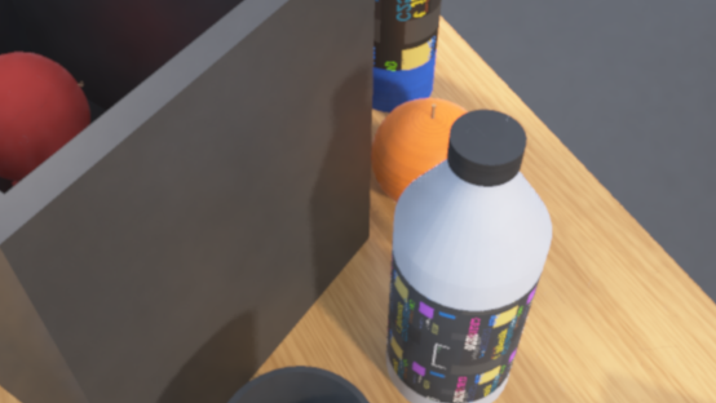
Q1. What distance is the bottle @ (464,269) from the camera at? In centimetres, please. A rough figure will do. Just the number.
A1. 34

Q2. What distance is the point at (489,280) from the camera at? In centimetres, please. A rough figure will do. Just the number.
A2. 34

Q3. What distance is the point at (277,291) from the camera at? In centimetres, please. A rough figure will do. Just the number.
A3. 42

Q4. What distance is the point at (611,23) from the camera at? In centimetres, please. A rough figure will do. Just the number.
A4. 163

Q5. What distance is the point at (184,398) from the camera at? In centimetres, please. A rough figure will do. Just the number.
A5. 39

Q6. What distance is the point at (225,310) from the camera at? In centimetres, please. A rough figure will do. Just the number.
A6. 38

